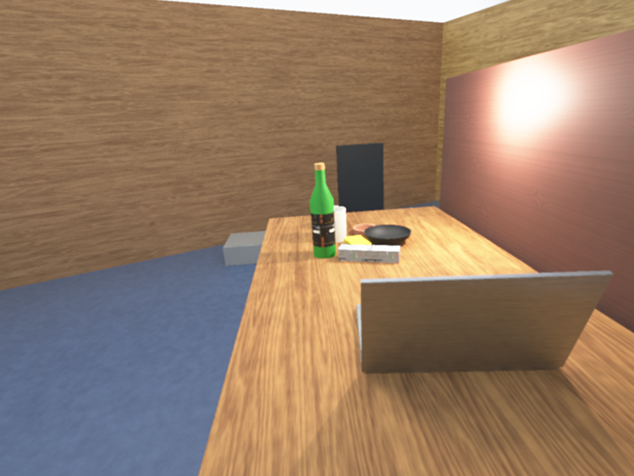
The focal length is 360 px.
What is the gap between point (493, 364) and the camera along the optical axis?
608mm

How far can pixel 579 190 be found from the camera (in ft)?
2.765

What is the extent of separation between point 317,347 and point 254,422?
0.205 m

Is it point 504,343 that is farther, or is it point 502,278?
point 504,343

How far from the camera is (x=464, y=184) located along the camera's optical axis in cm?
144.9

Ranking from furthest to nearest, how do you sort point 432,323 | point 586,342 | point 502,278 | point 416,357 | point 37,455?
point 37,455 > point 586,342 > point 416,357 > point 432,323 > point 502,278

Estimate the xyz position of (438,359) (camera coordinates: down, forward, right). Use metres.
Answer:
(0.208, 0.605, 0.207)

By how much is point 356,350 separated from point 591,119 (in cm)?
73.1

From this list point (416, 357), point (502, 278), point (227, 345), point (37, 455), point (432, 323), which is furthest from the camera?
point (227, 345)

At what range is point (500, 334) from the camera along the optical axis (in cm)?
56.3

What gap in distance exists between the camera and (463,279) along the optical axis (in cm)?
49.8

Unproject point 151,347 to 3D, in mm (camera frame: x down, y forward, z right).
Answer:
(728, 2385, -1095)

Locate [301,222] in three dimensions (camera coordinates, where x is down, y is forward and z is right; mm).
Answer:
(-69, 1599, -68)

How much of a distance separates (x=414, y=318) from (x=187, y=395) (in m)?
1.786

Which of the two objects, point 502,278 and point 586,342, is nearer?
point 502,278

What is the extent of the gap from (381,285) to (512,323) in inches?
8.80

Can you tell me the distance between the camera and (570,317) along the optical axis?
1.751 feet

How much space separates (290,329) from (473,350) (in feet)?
1.233

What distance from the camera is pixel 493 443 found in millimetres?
485

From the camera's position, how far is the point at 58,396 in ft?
6.558

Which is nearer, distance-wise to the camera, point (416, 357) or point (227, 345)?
point (416, 357)

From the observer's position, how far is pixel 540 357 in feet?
1.940

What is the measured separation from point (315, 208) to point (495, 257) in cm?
57.6
